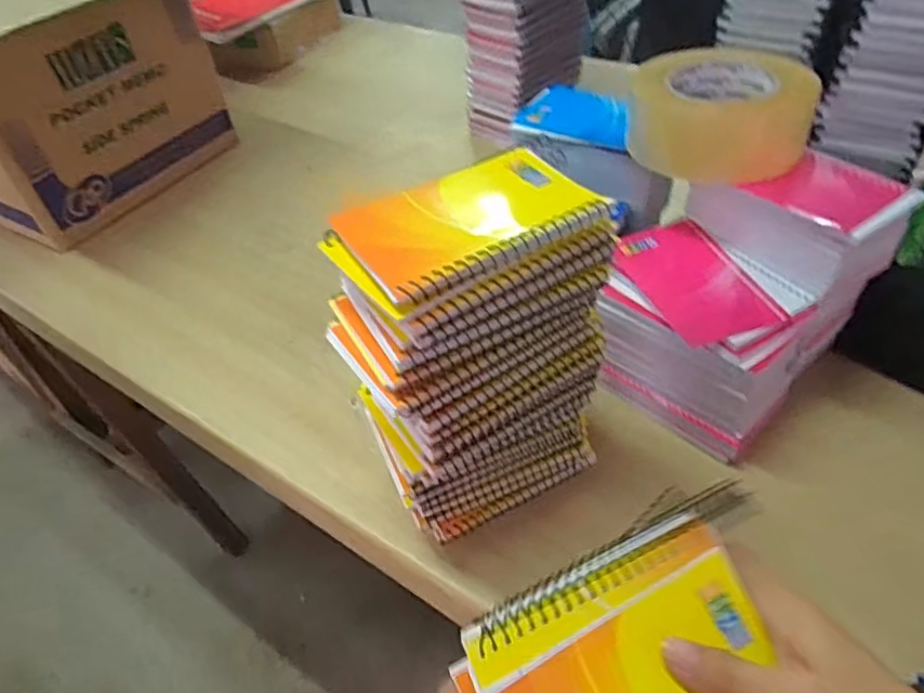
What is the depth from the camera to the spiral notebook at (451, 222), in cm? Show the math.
Edges: (368, 285), (579, 185)
Real span parallel to the image plane ≈ 12.3 cm
Apparent span = √((579 − 368)² + (285 − 185)²) = 233 px
Focal length ≈ 640 px
Distance = focal length × real span ÷ apparent span = 640 × 12.3 ÷ 233 = 33.8 cm
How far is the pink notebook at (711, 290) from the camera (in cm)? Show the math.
Edges: (639, 232), (770, 330)
Real span parallel to the image plane ≈ 12.2 cm
Apparent span = √((770 − 639)² + (330 − 232)²) = 164 px
Distance = focal length × real span ÷ apparent span = 640 × 12.2 ÷ 164 = 47.6 cm
